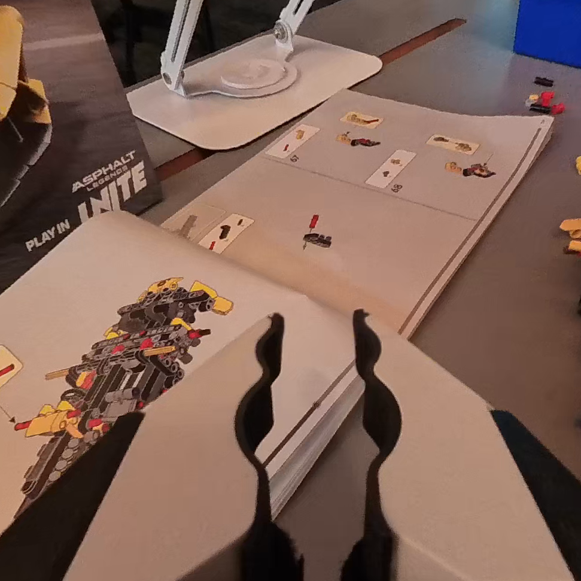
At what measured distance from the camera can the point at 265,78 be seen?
49.5 cm

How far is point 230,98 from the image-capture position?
1.595ft

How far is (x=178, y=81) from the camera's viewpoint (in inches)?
18.84

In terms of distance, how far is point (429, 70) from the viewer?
502mm

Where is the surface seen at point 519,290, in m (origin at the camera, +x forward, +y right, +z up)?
(0.272, 0.133, -0.003)

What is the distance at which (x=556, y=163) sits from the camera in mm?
363

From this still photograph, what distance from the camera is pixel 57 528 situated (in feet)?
0.228

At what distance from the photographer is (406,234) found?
12.36 inches

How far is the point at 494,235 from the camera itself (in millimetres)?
310

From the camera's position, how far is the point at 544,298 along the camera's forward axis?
265mm
